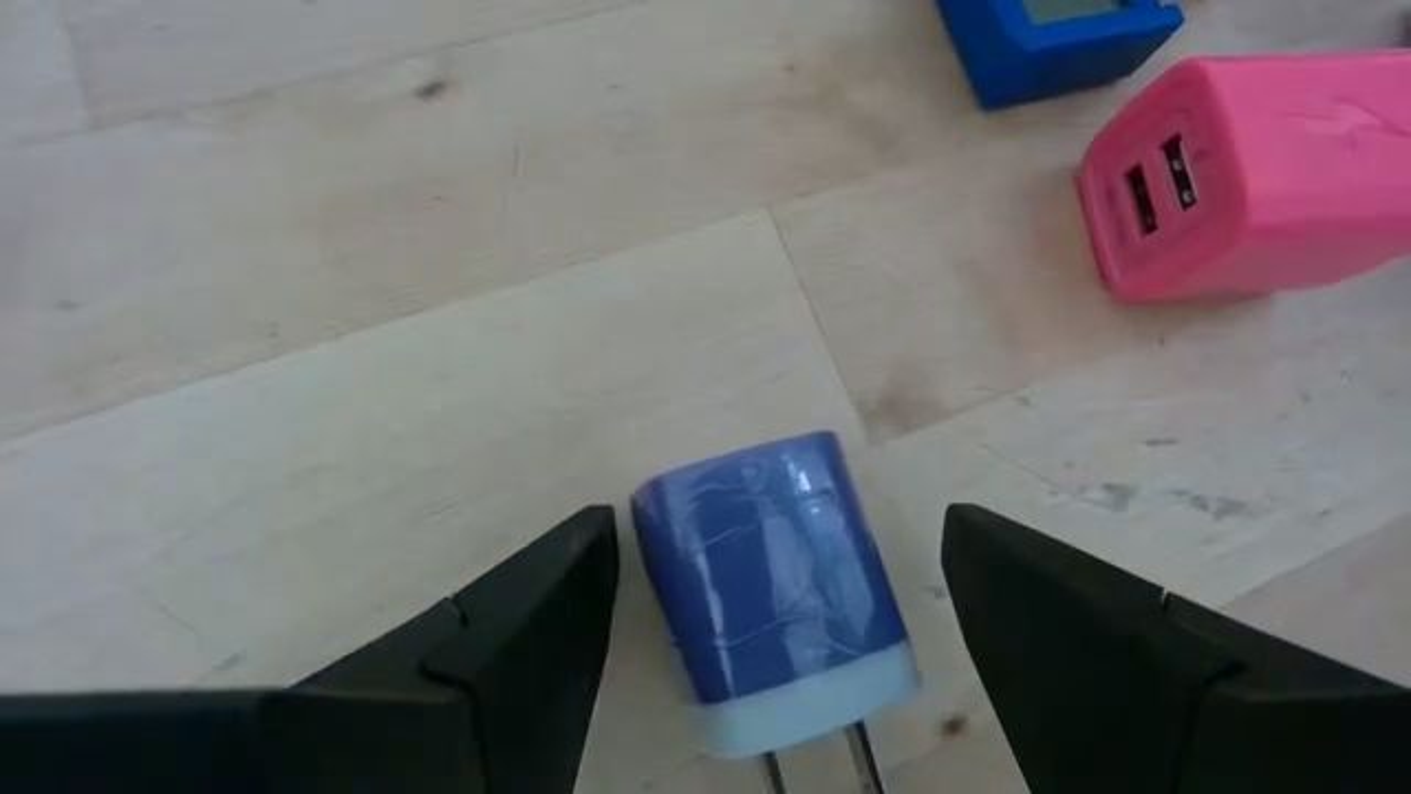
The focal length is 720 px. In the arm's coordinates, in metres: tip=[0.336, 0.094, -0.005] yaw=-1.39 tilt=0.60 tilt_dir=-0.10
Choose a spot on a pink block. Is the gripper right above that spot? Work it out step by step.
Pink block: pixel (1235, 144)
Spot straight below the gripper: (777, 529)
Error right in the picture: about 0.064 m
Error up in the picture: about 0.055 m
Picture right, in the arm's axes = (cos(yaw), sin(yaw)) = (cos(-1.39), sin(-1.39)) = (0.180, -0.984)
Picture up, in the arm's axes = (-sin(yaw), cos(yaw)) = (0.984, 0.180)
Move = error right * picture right + error up * picture up = 0.064 * (0.180, -0.984) + 0.055 * (0.984, 0.180) = (0.066, -0.053) m
New position = tip + move = (0.336, 0.094) + (0.066, -0.053) = (0.402, 0.041) m
Distance to move = sqrt(0.066^2 + (-0.053)^2) = 0.085 m
Lined up (within 0.02 m)? 0.085 >= 0.02, so no
